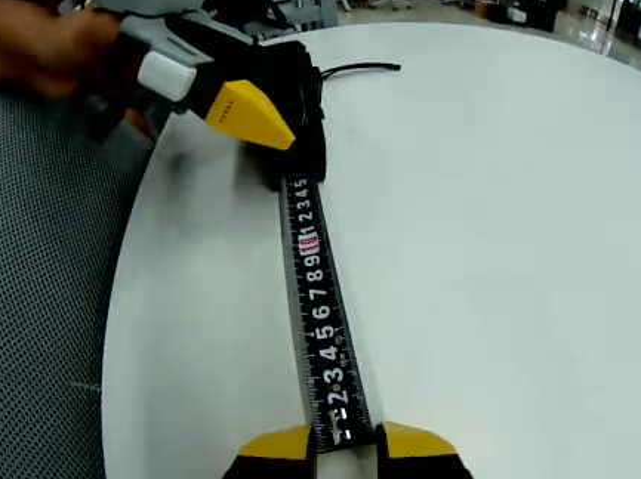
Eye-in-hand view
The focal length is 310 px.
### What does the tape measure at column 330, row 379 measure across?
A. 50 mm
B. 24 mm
B

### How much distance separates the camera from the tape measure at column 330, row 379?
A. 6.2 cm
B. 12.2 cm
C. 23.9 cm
B

